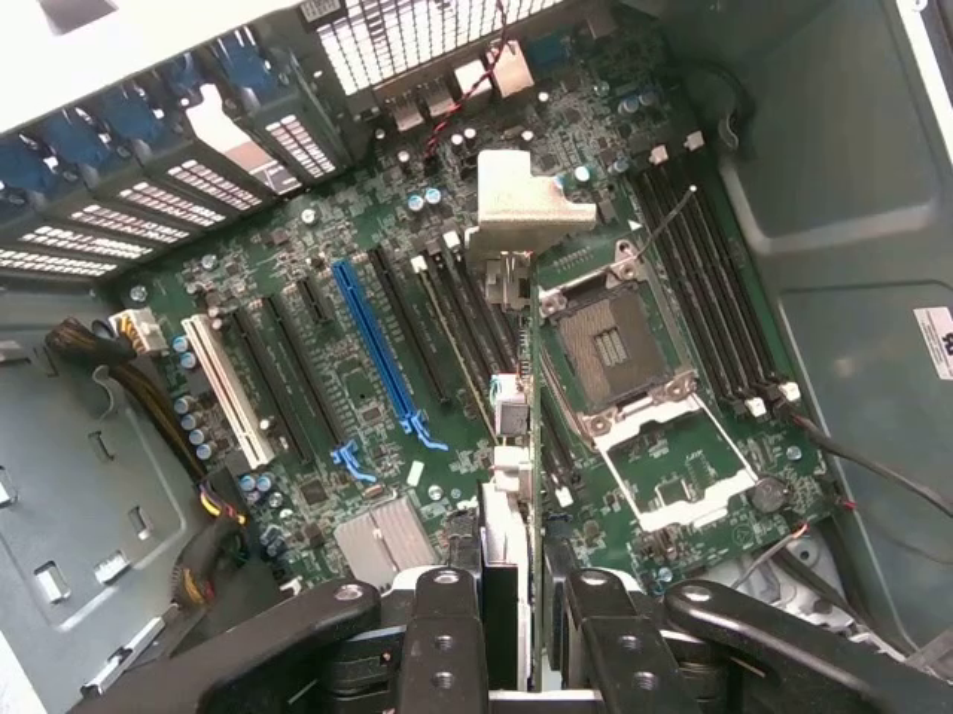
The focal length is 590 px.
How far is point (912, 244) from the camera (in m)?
0.216
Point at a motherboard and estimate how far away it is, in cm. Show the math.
Pixel: (373, 341)
Edges: (240, 491), (744, 245)
Apparent span = √((744 - 240)² + (491 - 245)²) = 561 px
True span ≈ 30.7 cm
Distance = focal length × true span / apparent span = 590 × 30.7 / 561 = 32.3 cm
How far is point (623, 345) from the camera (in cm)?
32.1
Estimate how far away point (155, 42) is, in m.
0.160
